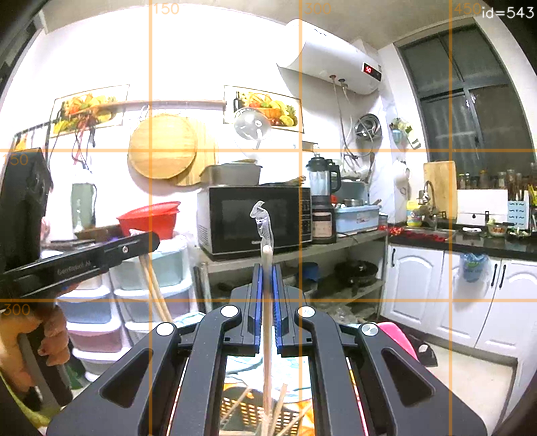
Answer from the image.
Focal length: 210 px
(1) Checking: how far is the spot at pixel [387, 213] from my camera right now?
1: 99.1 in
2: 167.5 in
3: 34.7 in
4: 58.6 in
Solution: 4
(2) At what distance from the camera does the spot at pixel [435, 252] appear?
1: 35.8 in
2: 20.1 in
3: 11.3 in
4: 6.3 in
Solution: 1
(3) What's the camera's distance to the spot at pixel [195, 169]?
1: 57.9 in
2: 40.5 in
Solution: 2
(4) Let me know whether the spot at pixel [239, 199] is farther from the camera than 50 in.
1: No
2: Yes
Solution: 1
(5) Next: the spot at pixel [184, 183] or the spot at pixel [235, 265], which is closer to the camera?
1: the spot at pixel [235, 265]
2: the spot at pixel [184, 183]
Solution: 1
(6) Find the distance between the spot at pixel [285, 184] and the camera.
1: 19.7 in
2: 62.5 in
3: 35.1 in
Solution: 3
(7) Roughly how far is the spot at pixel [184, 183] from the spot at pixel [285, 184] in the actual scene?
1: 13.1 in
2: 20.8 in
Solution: 2
